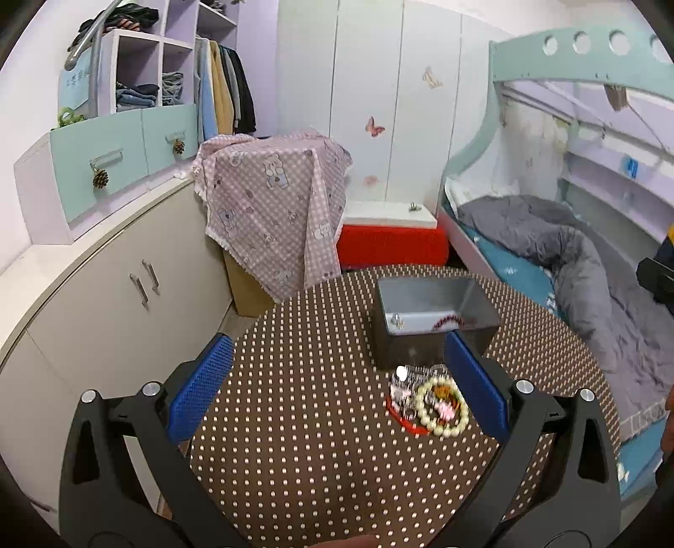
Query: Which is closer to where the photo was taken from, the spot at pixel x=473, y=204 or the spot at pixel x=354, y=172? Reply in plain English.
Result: The nearer one is the spot at pixel x=473, y=204.
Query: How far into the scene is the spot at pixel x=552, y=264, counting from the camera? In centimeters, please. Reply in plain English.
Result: 93.6 cm.
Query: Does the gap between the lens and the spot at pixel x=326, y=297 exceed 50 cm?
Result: No
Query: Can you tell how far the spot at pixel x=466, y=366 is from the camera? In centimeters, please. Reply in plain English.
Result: Approximately 8.5 cm.
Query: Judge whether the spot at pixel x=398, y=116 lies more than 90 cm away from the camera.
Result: Yes
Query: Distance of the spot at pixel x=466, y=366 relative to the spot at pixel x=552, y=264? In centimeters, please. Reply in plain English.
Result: About 130.0 cm apart.
